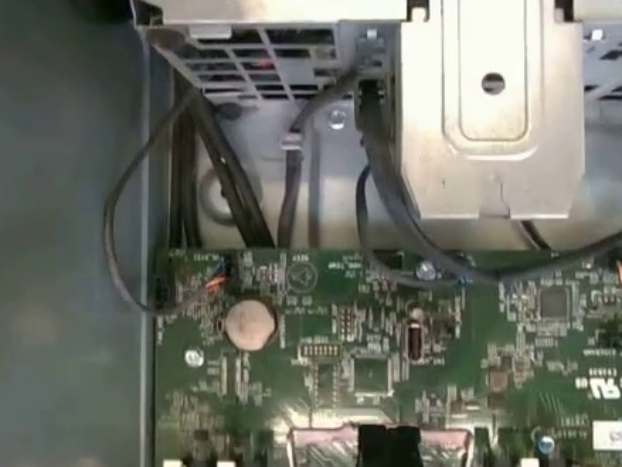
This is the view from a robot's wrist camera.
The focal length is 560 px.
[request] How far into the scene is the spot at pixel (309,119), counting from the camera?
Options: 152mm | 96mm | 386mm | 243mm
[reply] 243mm
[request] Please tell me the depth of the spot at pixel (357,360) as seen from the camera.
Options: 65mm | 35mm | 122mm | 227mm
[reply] 227mm
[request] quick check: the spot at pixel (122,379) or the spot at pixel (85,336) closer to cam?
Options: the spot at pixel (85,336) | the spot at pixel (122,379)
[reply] the spot at pixel (85,336)
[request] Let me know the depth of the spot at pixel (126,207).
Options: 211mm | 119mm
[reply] 211mm
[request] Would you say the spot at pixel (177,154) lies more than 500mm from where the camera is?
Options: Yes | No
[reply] No
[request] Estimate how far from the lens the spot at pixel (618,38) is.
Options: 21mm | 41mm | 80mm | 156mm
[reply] 156mm
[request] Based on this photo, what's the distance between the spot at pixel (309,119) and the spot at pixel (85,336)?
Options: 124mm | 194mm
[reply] 124mm
